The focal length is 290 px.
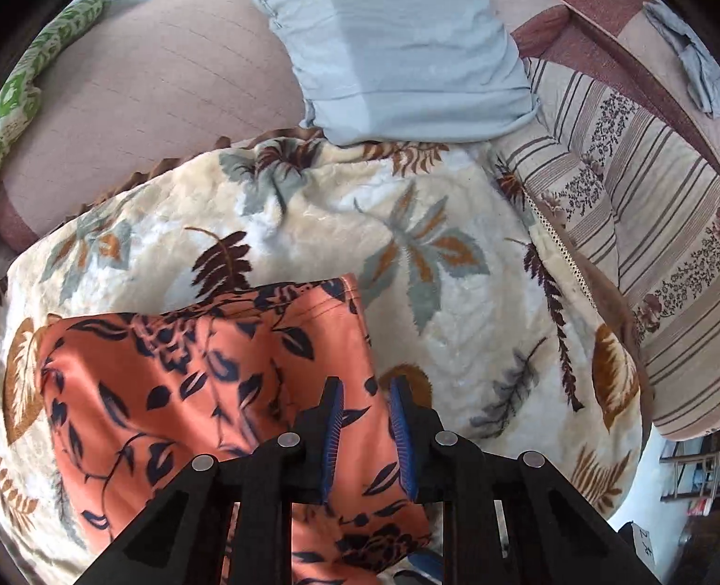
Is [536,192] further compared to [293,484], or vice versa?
[536,192]

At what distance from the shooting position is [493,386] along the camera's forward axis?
0.770ft

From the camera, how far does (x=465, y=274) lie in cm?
26.9

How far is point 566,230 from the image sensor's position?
368 millimetres

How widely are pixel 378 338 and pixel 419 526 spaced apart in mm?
155

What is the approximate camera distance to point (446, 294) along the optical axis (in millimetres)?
257

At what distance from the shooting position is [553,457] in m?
0.210

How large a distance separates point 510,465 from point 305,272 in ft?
0.734

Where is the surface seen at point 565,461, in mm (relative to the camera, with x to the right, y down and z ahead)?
(216, 173, 208)

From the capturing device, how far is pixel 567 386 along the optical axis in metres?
0.239

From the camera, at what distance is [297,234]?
262 mm

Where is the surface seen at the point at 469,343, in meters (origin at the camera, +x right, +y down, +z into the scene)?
(0.098, 0.045, 0.245)

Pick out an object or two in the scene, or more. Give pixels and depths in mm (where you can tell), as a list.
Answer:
- green patterned cloth [20, 98]
- cream leaf-patterned blanket [432, 280]: 258 mm
- pink mattress [151, 121]
- light blue pillow [408, 70]
- striped floral quilt [642, 234]

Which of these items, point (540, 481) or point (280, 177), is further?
point (280, 177)

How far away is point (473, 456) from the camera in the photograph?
64 millimetres

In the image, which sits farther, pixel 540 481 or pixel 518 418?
pixel 518 418

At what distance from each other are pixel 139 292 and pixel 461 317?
0.316m

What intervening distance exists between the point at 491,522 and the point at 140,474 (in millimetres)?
212
